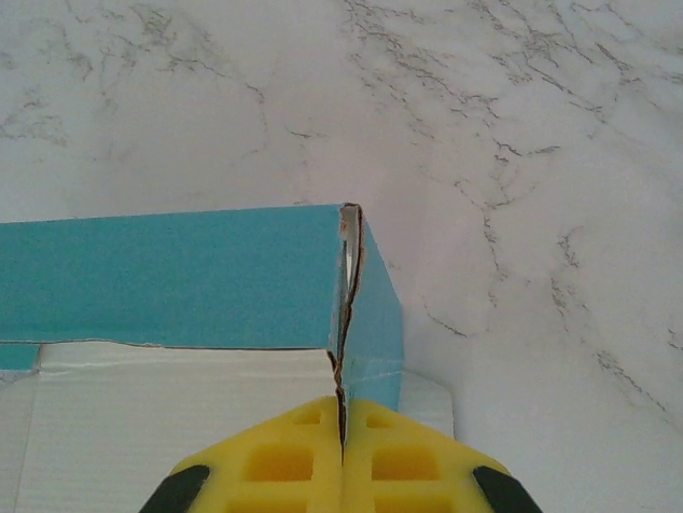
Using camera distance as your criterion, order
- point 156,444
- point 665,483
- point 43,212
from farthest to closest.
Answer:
point 43,212 → point 156,444 → point 665,483

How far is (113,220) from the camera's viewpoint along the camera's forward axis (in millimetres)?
82

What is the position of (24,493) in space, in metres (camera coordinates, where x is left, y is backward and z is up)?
(0.160, -0.210, -0.119)

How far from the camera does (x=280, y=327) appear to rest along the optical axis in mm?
67

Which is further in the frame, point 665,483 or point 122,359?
point 122,359

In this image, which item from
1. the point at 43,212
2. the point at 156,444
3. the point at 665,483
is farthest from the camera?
the point at 43,212

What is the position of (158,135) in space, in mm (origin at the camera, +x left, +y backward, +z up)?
(109, -253, 72)

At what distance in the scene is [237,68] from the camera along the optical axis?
0.254 metres

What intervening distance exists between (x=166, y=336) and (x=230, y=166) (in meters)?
0.182

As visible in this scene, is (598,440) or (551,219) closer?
(598,440)

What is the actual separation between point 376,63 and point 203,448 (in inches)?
8.64

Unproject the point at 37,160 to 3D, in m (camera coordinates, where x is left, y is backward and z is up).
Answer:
(0.194, -0.267, 0.061)

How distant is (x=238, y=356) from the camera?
207 millimetres

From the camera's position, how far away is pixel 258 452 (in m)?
0.069

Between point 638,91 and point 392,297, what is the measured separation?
0.155 m

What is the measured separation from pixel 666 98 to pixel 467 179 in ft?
0.325

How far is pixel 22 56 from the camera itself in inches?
11.61

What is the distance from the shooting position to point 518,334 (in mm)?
185

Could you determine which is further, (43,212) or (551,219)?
(43,212)

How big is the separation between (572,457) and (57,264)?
0.621 feet

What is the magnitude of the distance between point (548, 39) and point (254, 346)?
9.15 inches

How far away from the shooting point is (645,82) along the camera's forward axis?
0.666 ft

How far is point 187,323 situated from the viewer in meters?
0.070
